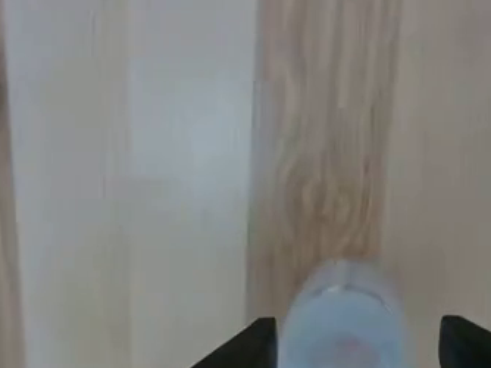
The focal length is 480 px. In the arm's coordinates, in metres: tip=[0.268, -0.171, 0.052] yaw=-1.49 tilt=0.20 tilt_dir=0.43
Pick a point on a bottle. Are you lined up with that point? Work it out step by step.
Bottle: at (344, 361)
Spot straight below the gripper: (357, 320)
Gap right in the image: about -0.004 m
Gap up in the image: about -0.010 m
Image right, in the arm's axes = (cos(yaw), sin(yaw)) = (cos(-1.49), sin(-1.49)) = (0.081, -0.997)
Image up, in the arm's axes = (-sin(yaw), cos(yaw)) = (0.997, 0.081)
Move = gap right * image right + gap up * image up = -0.004 * (0.081, -0.997) + (-0.010) * (0.997, 0.081) = (-0.010, 0.003) m
New position = tip + move = (0.268, -0.171) + (-0.010, 0.003) = (0.258, -0.168) m
Distance to move = sqrt((-0.010)^2 + 0.003^2) = 0.010 m
Lined up (within 0.02 m)? 0.010 < 0.02, so yes
